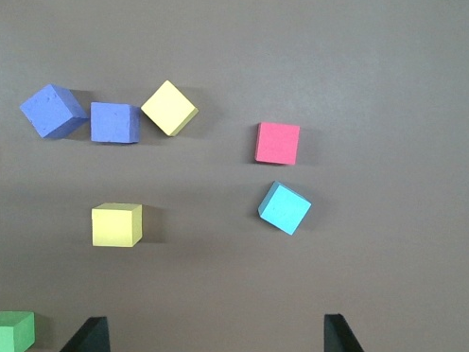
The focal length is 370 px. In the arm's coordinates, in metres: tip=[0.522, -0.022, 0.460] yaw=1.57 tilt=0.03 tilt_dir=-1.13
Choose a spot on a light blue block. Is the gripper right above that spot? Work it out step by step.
Light blue block: pixel (282, 207)
Spot straight below the gripper: (239, 188)
Gap right in the image ≈ 0.067 m
Gap up in the image ≈ -0.024 m
Image right, in the arm's axes = (cos(yaw), sin(yaw)) = (cos(1.57), sin(1.57)) = (0.001, 1.000)
Image up, in the arm's axes = (-sin(yaw), cos(yaw)) = (-1.000, 0.001)
Move = gap right × image right + gap up × image up = 0.067 × (0.001, 1.000) + (-0.024) × (-1.000, 0.001) = (0.024, 0.067) m
Target = tip + move = (0.522, -0.022) + (0.024, 0.067) = (0.546, 0.045) m
Distance to move = √(0.024² + 0.067²) = 0.071 m
Lined up (within 0.02 m)? 0.071 ≥ 0.02, so no
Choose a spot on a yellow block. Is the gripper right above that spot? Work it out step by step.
Yellow block: pixel (168, 108)
Spot straight below the gripper: (239, 188)
Gap right in the image ≈ -0.102 m
Gap up in the image ≈ 0.129 m
Image right, in the arm's axes = (cos(yaw), sin(yaw)) = (cos(1.57), sin(1.57)) = (0.001, 1.000)
Image up, in the arm's axes = (-sin(yaw), cos(yaw)) = (-1.000, 0.001)
Move = gap right × image right + gap up × image up = -0.102 × (0.001, 1.000) + 0.129 × (-1.000, 0.001) = (-0.129, -0.102) m
Target = tip + move = (0.522, -0.022) + (-0.129, -0.102) = (0.393, -0.124) m
Distance to move = √((-0.129)² + (-0.102)²) = 0.164 m
Lined up (within 0.02 m)? 0.164 ≥ 0.02, so no
